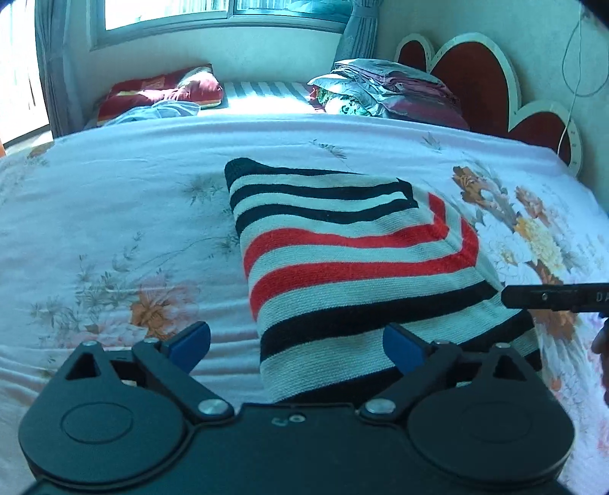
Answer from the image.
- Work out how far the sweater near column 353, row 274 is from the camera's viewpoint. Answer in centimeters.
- 19.1 cm
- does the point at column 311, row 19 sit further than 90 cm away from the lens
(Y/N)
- Y
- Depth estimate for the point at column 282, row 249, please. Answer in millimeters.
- 199 mm
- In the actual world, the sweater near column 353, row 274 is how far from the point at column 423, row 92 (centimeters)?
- 106.9 cm
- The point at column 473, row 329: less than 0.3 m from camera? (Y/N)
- Y
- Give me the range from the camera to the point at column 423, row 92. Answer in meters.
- 0.897 m
